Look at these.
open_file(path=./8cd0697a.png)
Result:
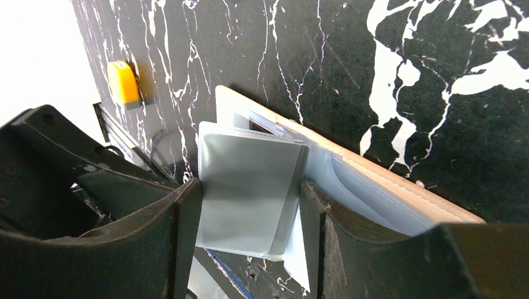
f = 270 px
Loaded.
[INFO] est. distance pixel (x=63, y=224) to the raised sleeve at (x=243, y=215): 11.4 centimeters
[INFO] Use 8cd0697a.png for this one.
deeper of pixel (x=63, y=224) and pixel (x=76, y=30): pixel (x=76, y=30)
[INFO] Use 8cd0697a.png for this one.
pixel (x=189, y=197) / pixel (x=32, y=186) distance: 10.7 centimeters
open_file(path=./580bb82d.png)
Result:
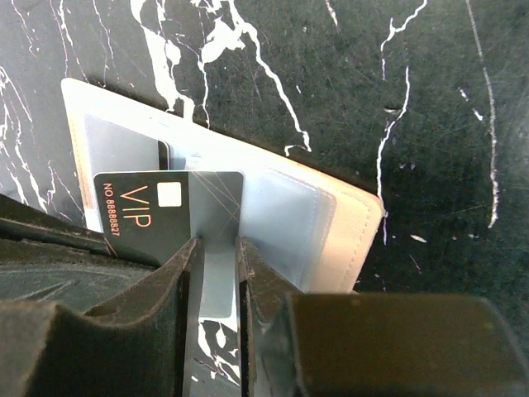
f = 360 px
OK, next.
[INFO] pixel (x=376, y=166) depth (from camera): 11.0 centimeters
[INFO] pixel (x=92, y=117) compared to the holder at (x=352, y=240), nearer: the holder at (x=352, y=240)
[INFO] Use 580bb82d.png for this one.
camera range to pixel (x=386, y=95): 10.0 centimeters
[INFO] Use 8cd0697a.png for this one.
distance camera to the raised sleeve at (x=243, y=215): 15.8 centimeters
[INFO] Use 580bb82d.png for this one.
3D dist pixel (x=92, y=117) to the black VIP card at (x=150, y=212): 6.8 centimeters
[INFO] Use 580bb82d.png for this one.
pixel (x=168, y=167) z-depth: 15.5 centimeters
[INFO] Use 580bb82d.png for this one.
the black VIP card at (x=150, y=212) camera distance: 14.1 centimeters
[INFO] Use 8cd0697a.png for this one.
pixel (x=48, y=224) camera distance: 15.7 centimeters
